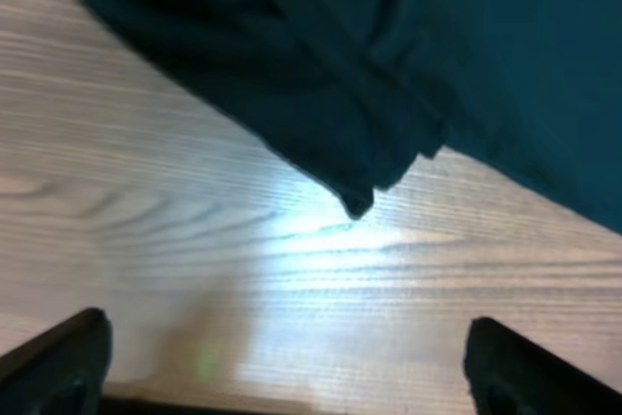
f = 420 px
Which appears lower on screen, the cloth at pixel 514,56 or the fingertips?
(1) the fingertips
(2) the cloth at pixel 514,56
(1)

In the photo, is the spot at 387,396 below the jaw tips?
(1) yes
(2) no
(1)

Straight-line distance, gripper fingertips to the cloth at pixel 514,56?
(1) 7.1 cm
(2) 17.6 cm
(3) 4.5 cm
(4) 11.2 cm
(2)

